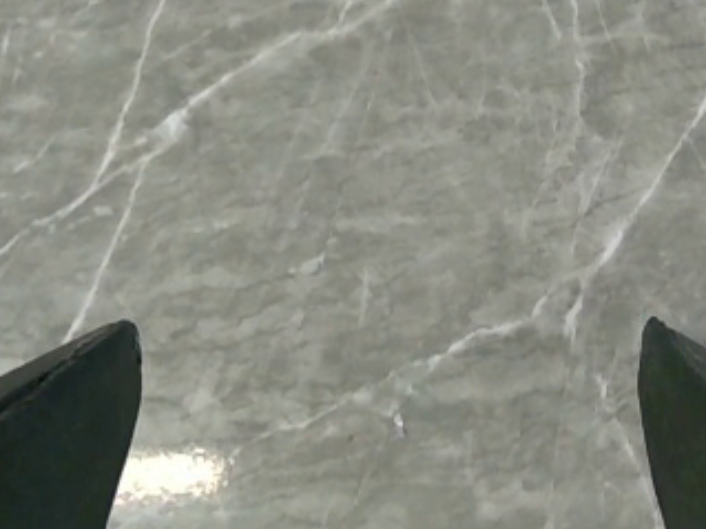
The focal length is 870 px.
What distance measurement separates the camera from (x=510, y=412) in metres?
0.378

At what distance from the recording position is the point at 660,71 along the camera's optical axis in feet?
1.405

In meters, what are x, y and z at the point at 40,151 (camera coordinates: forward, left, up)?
(0.441, 0.154, 0.056)

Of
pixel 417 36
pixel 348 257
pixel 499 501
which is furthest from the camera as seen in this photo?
pixel 417 36

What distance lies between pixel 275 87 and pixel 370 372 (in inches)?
6.10

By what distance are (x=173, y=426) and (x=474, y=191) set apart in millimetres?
174

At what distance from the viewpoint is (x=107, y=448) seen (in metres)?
0.140

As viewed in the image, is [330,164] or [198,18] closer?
[330,164]

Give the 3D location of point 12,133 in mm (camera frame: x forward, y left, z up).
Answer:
(446, 170, 66)

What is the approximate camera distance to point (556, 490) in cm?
36.5

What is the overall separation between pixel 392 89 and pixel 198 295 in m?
0.140

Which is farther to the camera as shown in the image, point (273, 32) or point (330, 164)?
point (273, 32)

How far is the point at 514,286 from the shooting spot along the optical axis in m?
0.397

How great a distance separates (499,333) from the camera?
1.281 ft

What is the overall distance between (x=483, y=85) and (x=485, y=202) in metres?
0.065

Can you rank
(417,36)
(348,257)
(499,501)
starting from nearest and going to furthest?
(499,501)
(348,257)
(417,36)

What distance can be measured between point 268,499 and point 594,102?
243 millimetres

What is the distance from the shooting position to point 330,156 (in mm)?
427

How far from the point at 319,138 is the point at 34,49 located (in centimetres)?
16.1

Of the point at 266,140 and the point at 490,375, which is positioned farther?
the point at 266,140

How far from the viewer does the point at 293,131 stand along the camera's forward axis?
1.421ft

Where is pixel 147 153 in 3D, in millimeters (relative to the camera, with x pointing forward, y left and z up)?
(436, 101, 55)

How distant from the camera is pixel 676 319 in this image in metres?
0.385
